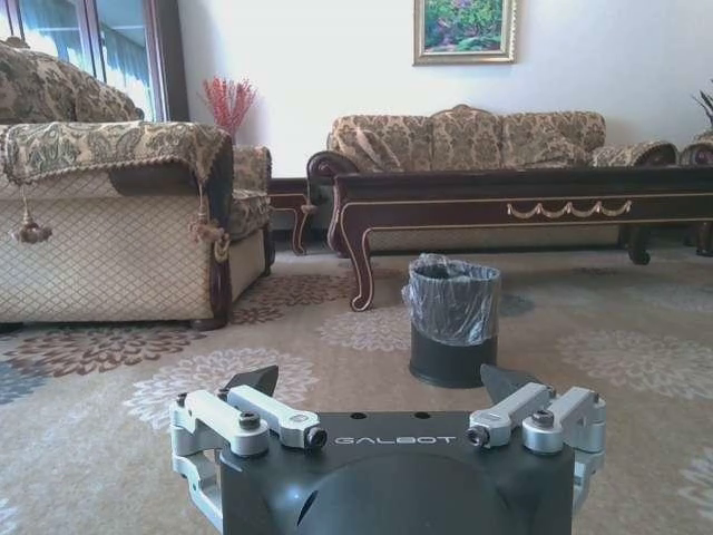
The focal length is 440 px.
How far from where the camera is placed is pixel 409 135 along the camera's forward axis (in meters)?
3.195

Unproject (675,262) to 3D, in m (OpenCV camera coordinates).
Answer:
(1.711, -0.060, 2.346)

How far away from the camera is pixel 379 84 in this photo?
3419 mm

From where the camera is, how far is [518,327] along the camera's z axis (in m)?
1.427

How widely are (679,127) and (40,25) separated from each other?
4773mm

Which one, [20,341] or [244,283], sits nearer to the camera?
[20,341]

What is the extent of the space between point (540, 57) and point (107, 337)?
3512 mm

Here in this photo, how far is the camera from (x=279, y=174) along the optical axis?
3519mm

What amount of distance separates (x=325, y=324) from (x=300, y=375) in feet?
1.311

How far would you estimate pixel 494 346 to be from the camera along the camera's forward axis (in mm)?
1035

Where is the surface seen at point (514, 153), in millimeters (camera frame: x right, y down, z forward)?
(1138, -877, 3191)

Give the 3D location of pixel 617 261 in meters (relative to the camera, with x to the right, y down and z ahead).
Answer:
(1.444, -0.068, 2.426)

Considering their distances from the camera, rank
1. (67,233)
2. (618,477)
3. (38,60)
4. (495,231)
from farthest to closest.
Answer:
(495,231) → (38,60) → (67,233) → (618,477)

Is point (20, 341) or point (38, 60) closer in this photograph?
point (20, 341)

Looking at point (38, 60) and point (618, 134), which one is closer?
point (38, 60)

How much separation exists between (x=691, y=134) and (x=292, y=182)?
317.8 cm

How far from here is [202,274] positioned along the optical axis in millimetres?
1400

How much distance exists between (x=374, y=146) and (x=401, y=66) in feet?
3.468

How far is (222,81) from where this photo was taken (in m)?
3.195

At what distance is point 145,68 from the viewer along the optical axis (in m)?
3.053

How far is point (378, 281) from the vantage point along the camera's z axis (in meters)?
2.098

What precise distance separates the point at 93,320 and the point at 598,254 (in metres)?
2.629

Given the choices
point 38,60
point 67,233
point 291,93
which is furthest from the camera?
point 291,93
